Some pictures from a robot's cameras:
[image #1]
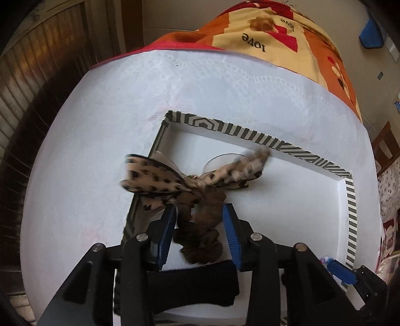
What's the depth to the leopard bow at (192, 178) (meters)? Approx. 0.158 meters
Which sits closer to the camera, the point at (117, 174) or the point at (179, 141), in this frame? The point at (117, 174)
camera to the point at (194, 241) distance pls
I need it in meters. Approx. 0.117 meters
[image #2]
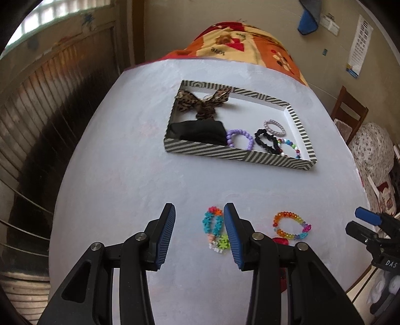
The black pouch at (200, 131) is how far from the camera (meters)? Approx. 0.272 meters
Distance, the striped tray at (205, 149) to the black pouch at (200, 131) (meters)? Approx. 0.036 meters
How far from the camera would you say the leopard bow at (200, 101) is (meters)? Approx. 0.328 meters
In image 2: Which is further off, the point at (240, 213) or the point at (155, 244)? The point at (240, 213)
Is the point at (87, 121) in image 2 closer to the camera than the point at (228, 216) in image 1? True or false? False
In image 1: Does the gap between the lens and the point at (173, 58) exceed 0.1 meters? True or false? True
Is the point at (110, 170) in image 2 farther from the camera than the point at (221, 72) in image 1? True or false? True
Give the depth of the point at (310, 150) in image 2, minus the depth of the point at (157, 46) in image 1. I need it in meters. 0.103 meters
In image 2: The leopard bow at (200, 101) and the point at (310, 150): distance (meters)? Approx. 0.285 meters
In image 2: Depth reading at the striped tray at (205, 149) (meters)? Approx. 0.262 meters
